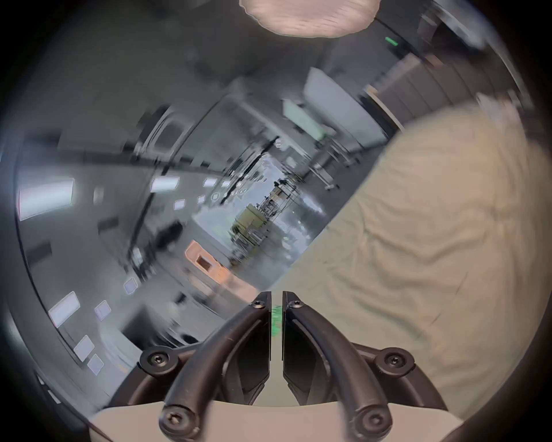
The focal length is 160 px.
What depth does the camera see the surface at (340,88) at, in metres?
about 1.89 metres
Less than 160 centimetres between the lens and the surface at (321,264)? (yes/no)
yes
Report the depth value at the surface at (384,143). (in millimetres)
about 2050 millimetres
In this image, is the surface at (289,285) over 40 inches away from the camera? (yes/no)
no
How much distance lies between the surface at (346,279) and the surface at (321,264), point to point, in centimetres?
about 21 centimetres
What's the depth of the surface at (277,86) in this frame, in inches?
about 189 inches
